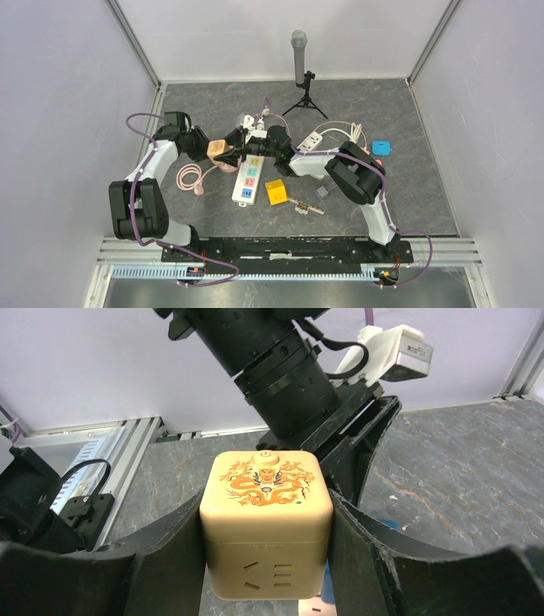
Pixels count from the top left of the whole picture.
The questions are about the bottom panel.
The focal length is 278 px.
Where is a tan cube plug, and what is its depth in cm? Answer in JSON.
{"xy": [266, 523], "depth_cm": 11.0}
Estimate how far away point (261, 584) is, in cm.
12.7
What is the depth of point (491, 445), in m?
0.416
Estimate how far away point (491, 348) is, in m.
0.498
